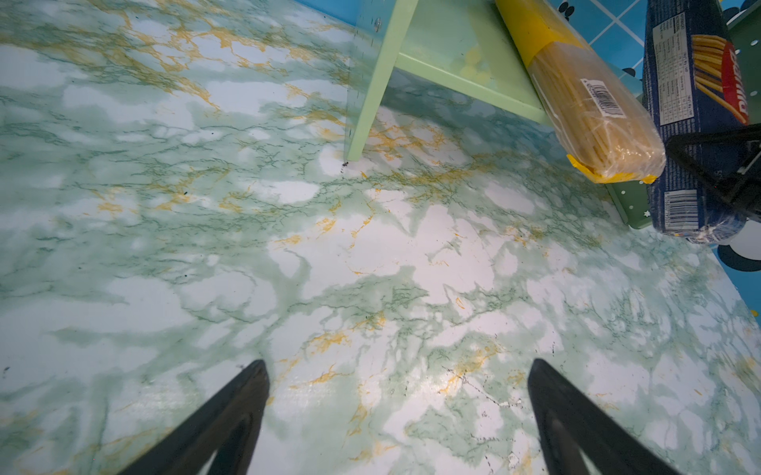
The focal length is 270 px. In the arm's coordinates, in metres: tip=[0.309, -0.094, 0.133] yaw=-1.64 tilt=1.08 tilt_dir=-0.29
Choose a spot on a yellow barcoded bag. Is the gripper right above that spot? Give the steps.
Yellow barcoded bag: pixel (608, 139)
Going straight down, the gripper lands at: (328, 387)
Offset right in the image ≈ 0.154 m
Offset up in the image ≈ 0.142 m
Image right, in the arm's axes = (cos(yaw), sin(yaw)) = (cos(-1.64), sin(-1.64)) = (-0.069, -0.998)
Image up, in the arm's axes = (-sin(yaw), cos(yaw)) = (0.998, -0.069)
Move = offset right × image right + offset up × image up = 0.154 × (-0.069, -0.998) + 0.142 × (0.998, -0.069) = (0.131, -0.163) m
Goal = tip + move = (0.309, -0.094) + (0.131, -0.163) = (0.440, -0.257) m
Distance to move = √(0.131² + (-0.163)²) = 0.209 m
Lined up (within 0.02 m)? 0.209 ≥ 0.02, so no
